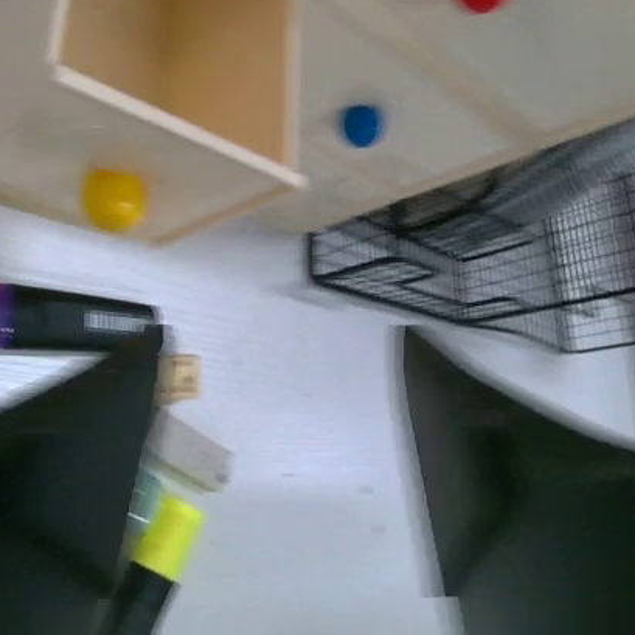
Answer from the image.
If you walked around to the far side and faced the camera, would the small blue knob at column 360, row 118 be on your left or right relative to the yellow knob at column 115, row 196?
left
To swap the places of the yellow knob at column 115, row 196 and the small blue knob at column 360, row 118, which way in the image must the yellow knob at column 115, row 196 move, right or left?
right
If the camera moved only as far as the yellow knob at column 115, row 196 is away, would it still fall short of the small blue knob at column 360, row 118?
yes
